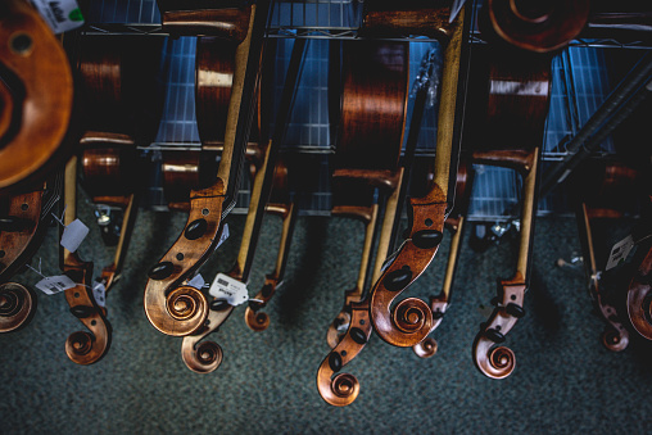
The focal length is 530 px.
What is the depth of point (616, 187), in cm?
87.3
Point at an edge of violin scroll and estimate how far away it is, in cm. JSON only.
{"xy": [403, 275], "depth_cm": 61.9}
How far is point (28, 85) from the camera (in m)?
0.411
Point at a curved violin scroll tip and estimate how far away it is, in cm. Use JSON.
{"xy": [177, 311], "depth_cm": 61.3}
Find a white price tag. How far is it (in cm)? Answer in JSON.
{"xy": [55, 284], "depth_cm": 67.8}
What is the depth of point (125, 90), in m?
0.770
